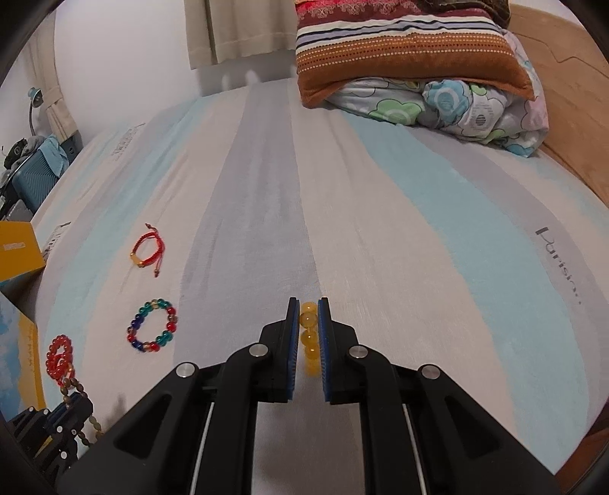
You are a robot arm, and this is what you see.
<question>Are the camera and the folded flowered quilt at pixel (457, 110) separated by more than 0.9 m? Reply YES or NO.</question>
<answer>NO.</answer>
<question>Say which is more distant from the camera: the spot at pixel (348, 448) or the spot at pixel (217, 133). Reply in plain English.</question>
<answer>The spot at pixel (217, 133).</answer>
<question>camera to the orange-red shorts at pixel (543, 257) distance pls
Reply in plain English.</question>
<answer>I can't see the orange-red shorts here.</answer>
